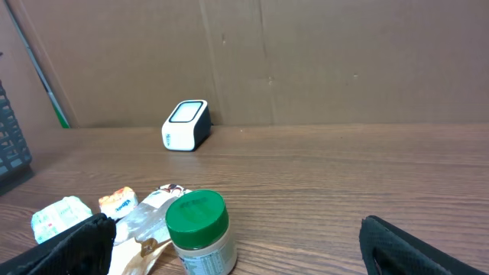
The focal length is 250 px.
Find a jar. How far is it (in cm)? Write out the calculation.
Pixel: (197, 218)
Edges: (172, 242), (229, 228)
Apparent size = √((229 - 172)² + (242 - 228)²) = 59 px
Actual size ≈ 6.0 cm
Depth = focal length · actual size / apparent size = 250 · 6.0 / 59 = 25.4 cm
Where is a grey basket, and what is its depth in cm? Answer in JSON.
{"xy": [16, 157], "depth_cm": 54.9}
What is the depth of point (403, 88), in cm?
51.8
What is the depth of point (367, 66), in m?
0.523
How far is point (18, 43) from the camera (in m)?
0.848
